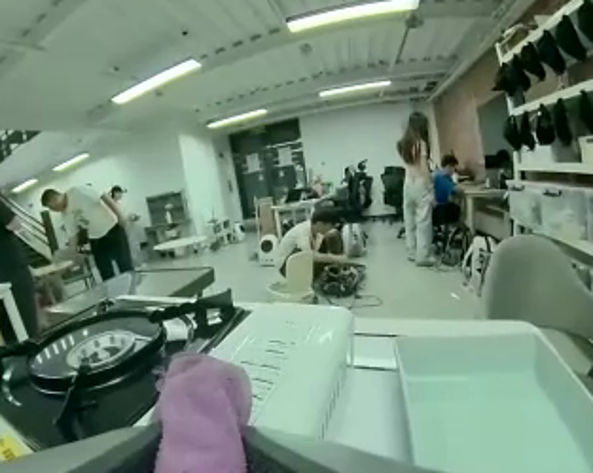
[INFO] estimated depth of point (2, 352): 6.1 inches.
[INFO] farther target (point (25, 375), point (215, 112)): Point (215, 112).
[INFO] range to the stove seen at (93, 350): 8.3 inches.
